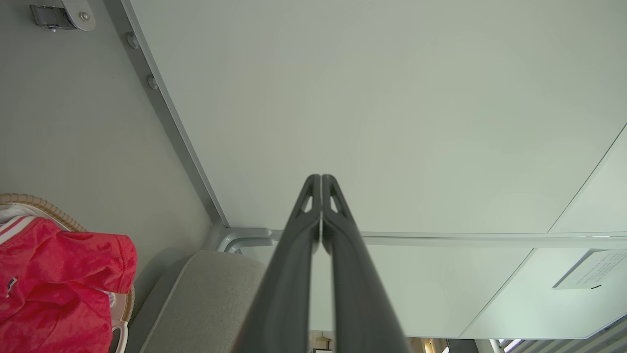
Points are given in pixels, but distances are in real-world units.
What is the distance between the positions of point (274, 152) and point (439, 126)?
1.445ft

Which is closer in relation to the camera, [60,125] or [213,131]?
[60,125]

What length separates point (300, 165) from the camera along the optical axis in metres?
0.715

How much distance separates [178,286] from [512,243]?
104.2cm

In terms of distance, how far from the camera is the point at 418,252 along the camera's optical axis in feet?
2.945

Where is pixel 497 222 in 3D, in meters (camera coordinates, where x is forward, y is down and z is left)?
(0.771, 0.183, -0.599)

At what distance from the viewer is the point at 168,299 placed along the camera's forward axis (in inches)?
21.09

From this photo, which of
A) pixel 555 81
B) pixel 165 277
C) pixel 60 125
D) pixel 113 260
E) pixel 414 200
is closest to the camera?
pixel 113 260

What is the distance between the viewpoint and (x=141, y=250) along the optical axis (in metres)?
0.598

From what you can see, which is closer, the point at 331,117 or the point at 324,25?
the point at 324,25

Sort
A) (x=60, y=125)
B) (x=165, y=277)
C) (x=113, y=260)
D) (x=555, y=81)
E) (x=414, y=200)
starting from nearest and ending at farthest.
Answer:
(x=113, y=260), (x=60, y=125), (x=555, y=81), (x=165, y=277), (x=414, y=200)

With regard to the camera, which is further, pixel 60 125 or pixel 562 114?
pixel 562 114

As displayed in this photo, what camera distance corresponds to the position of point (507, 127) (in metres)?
0.560

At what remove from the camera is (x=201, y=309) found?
514mm

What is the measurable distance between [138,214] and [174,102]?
301 mm

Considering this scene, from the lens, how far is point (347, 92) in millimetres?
563

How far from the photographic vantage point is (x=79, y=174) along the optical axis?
1.483 feet

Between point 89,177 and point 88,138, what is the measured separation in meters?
0.082

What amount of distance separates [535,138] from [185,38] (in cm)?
85.5

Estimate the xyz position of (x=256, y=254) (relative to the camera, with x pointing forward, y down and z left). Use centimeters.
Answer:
(102.7, 37.8, 25.3)

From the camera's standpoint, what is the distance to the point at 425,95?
541mm

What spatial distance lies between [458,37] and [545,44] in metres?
0.170

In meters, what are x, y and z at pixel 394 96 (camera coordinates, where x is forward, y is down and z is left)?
(0.552, -0.164, -0.182)
